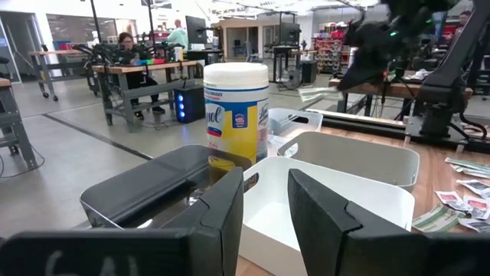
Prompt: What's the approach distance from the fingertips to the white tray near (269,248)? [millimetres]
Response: 112

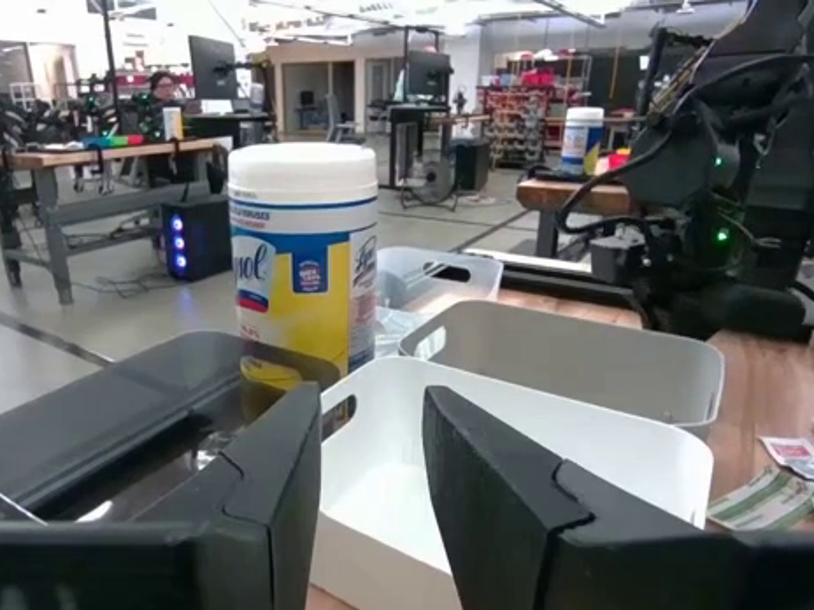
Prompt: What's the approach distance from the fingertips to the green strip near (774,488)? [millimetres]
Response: 216

